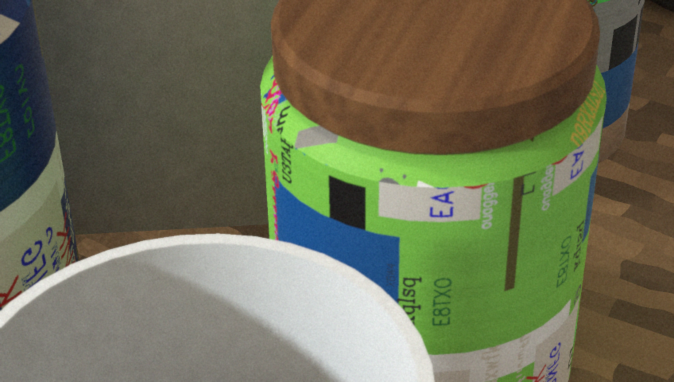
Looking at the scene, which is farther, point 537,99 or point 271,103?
point 271,103

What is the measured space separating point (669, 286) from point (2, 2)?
0.733ft

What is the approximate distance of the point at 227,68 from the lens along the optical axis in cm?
40.3

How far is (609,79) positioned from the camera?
0.443 metres

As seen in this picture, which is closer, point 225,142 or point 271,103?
point 271,103

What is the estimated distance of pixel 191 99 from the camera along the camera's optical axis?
0.409 metres

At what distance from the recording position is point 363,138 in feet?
0.976

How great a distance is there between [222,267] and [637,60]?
294mm

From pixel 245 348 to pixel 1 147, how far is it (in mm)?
80

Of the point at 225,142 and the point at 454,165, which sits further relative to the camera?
the point at 225,142

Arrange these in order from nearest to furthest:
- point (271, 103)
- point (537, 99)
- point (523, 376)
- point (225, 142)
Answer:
point (537, 99), point (271, 103), point (523, 376), point (225, 142)

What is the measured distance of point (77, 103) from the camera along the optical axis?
0.407 metres

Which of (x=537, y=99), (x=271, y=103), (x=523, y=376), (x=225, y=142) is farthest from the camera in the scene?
(x=225, y=142)

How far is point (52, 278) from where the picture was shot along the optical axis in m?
0.260

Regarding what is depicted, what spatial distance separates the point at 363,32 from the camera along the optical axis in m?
0.312

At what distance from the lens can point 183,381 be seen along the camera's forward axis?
290 mm

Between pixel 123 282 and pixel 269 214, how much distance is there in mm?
82

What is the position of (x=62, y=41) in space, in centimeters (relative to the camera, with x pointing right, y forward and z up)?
(-8.2, 39.3, 4.5)

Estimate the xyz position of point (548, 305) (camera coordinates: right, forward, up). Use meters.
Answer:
(0.054, 0.333, -0.029)

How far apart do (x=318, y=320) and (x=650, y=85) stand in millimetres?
273

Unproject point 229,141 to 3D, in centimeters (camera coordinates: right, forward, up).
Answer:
(-3.4, 41.9, 1.6)

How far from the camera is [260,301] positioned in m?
0.275

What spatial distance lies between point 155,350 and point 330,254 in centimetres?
5.6
